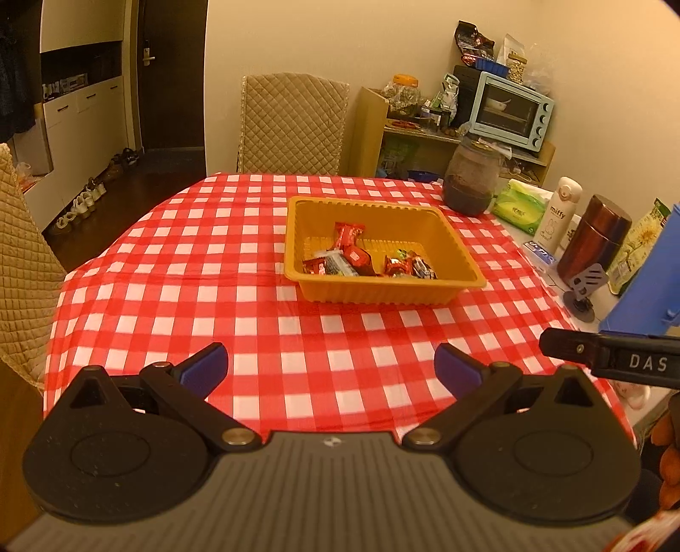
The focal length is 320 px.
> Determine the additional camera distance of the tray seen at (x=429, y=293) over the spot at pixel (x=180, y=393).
34.4 centimeters.
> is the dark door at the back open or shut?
shut
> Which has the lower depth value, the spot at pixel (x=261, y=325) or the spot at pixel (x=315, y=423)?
The spot at pixel (x=315, y=423).
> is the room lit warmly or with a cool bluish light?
warm, slightly dim light
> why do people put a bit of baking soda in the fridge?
it helps absorb unpleasant smells.
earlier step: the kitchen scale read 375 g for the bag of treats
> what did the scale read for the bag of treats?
375 g
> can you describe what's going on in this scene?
a gripper is held open in front of a table with a red and white checked tablecloth, where a yellow tray holds some wrapped snacks. quilted chairs stand around the table, and a side counter on the right is crowded with bottles, bags and a small oven. shoes and white cabinets can be seen by a dark door in the back left.
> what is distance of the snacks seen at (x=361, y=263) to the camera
45.3 centimeters.
